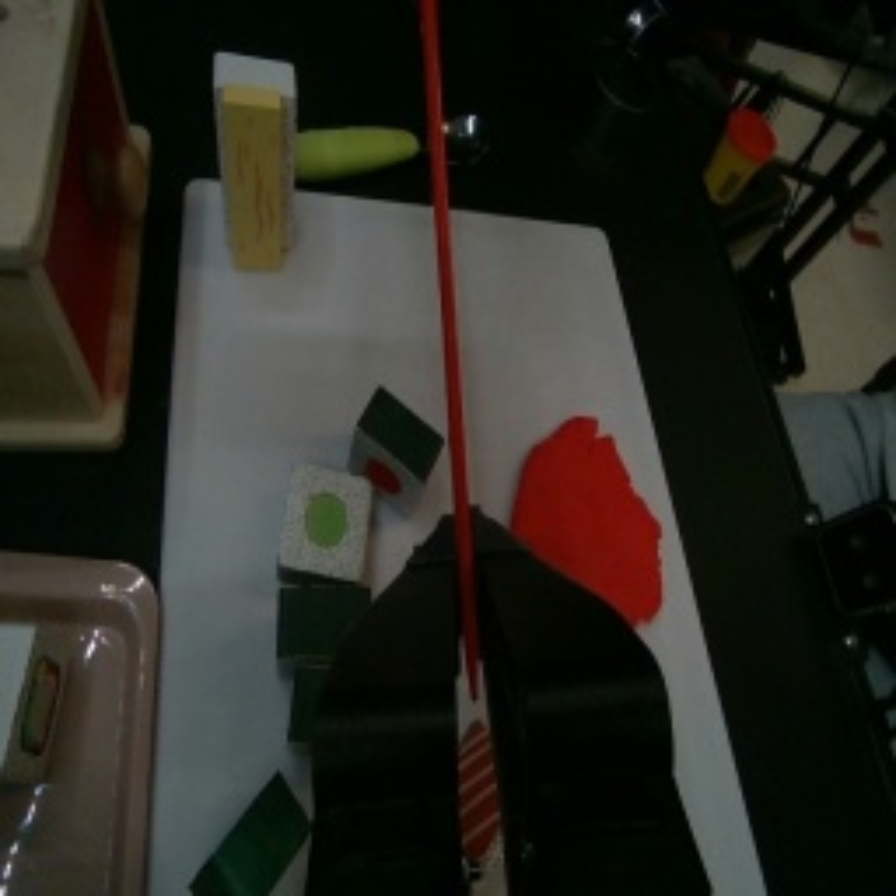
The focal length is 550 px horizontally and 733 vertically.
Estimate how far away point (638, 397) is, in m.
0.347
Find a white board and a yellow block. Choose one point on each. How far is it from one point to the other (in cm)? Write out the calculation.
White board: at (278, 372), depth ≈ 28.6 cm
Yellow block: at (250, 127), depth ≈ 24.6 cm
Gap across the image ≈ 7.9 cm
Depth gap = 28.6 - 24.6 = 4.0 cm
Straight-line distance = sqrt(gap across the image^2 + depth gap^2) = sqrt(7.9^2 + 4.0^2) = 8.9 cm
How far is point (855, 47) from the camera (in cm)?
58.4
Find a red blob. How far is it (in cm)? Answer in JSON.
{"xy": [579, 512], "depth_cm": 29.8}
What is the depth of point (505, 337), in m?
0.334
